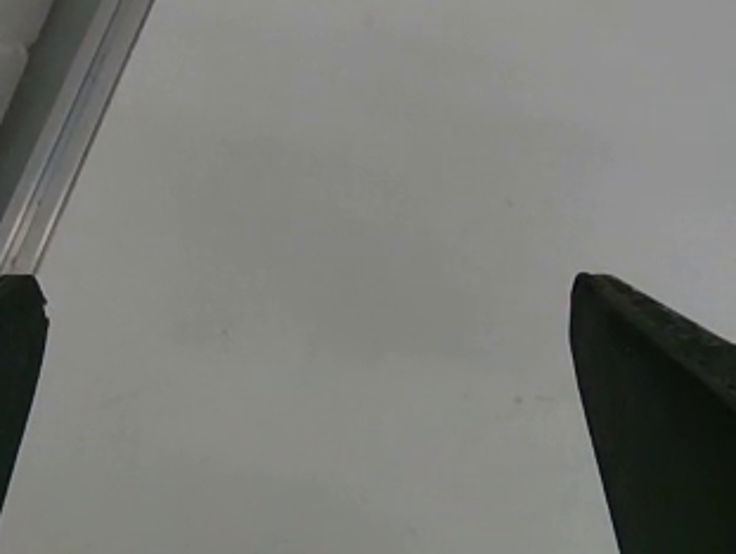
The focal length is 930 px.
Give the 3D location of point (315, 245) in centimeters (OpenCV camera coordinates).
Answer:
(-2.0, -1.2, 34.9)

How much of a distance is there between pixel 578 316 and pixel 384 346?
0.622 ft

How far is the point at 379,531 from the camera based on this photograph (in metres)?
0.313

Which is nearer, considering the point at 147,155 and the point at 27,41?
the point at 147,155

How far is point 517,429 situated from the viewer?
314 millimetres

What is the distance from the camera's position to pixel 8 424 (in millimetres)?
135

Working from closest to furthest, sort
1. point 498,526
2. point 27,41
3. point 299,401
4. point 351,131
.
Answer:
point 498,526, point 299,401, point 351,131, point 27,41

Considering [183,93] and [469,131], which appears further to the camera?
[183,93]

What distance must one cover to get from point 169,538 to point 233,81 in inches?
7.08

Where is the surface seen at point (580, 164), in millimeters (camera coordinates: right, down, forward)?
(77, -41, 337)

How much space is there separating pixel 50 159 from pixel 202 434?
0.159 meters

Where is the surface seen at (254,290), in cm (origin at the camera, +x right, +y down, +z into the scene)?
(-4.3, 0.4, 34.9)

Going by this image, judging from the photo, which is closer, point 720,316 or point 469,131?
point 720,316

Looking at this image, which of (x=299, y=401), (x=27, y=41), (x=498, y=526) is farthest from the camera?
(x=27, y=41)

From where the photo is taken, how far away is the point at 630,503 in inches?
4.81

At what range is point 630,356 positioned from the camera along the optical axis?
0.391 feet

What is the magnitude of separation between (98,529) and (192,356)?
0.224 feet

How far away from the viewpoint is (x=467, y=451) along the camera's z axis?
31.5 centimetres

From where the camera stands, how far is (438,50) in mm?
364

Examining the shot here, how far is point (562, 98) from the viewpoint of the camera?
34.7 centimetres

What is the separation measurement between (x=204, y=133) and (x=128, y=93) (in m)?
0.043

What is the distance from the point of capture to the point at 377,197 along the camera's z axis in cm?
35.0

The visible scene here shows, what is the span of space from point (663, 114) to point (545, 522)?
0.149 m
